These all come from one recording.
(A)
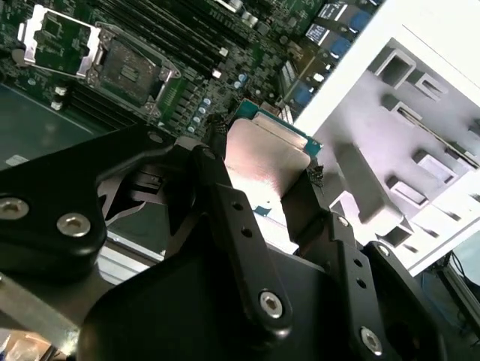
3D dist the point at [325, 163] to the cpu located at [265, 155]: 28.1 cm.
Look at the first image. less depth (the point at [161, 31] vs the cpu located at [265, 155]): The cpu located at [265, 155].
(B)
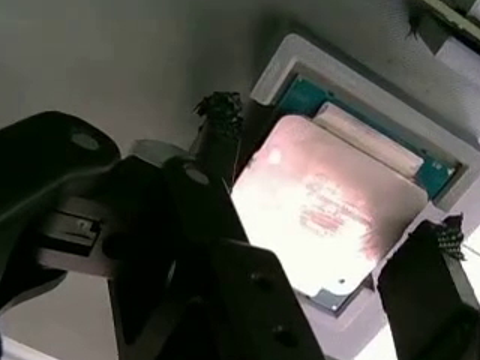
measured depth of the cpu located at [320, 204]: 14.5 cm.
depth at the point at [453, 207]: 15.8 cm.
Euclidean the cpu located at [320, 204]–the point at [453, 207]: 4.1 cm.
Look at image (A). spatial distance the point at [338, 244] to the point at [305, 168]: 5.3 cm.
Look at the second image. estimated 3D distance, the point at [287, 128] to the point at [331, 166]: 1.4 cm.
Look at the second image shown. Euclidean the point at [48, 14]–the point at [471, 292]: 11.6 cm.
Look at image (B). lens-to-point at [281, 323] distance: 8.0 cm.
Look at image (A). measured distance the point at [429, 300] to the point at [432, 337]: 1.5 cm.
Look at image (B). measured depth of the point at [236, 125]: 13.7 cm.
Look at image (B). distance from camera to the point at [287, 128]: 13.8 cm.
